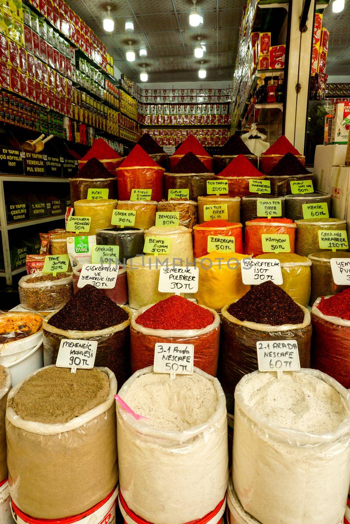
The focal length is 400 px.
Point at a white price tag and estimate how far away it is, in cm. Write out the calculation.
Location: (278, 356)
Edges: (257, 353), (298, 358)
Span in pixels = √((298 - 257)² + (358 - 353)²) = 41 px
True span ≈ 16.1 cm
Depth = focal length × true span / span in pixels = 400 × 16.1 / 41 = 157.1 cm
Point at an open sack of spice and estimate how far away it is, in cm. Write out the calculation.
Location: (61, 441)
Edges: (51, 518), (70, 370)
Span in pixels = √((70 - 51)² + (518 - 370)²) = 149 px
True span ≈ 52.2 cm
Depth = focal length × true span / span in pixels = 400 × 52.2 / 149 = 140.1 cm
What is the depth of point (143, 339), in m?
1.674
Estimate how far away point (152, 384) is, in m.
1.543
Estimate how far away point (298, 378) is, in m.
1.531
